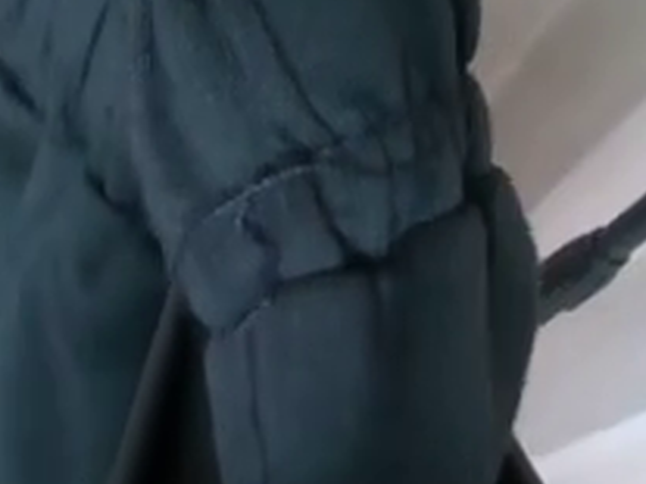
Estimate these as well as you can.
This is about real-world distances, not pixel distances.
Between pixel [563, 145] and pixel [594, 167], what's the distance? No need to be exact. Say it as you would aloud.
Thirty-three millimetres
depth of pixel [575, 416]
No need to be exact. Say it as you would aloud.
One thousand one hundred nineteen millimetres
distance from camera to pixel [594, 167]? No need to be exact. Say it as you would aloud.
Nine hundred fifteen millimetres
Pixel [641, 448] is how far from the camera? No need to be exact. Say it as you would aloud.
One thousand eighty-one millimetres
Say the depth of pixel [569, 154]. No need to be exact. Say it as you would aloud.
Nine hundred twenty-six millimetres
